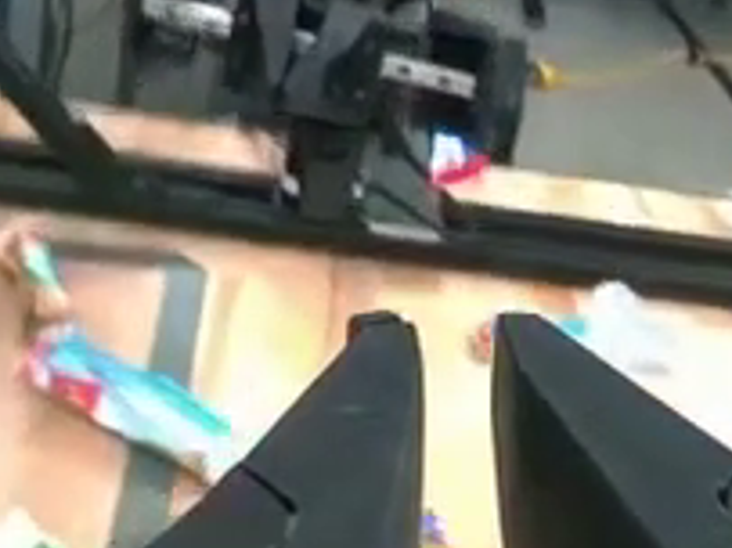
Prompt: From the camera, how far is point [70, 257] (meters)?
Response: Approximately 0.733m.

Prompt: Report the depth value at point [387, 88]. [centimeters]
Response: About 58.2cm from the camera.

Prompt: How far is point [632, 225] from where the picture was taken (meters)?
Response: That's 0.867m.

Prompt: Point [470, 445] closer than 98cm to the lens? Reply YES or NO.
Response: YES.

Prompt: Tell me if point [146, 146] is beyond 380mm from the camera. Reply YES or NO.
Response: YES.

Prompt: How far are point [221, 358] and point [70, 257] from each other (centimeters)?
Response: It comes to 13.6cm.

